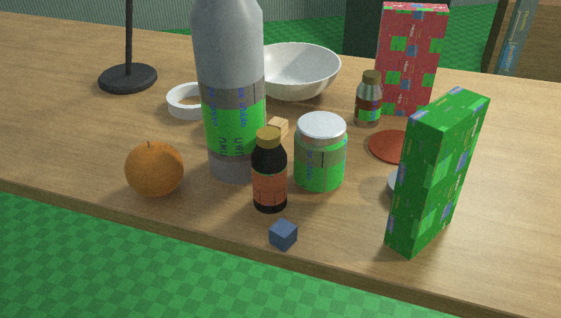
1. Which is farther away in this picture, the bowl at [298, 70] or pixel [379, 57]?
bowl at [298, 70]
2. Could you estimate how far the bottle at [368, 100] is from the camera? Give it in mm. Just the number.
709
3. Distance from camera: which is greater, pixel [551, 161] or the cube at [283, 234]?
pixel [551, 161]
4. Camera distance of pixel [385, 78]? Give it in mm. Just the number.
734
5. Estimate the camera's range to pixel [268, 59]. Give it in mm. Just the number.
878
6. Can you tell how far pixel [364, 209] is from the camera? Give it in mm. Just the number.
587
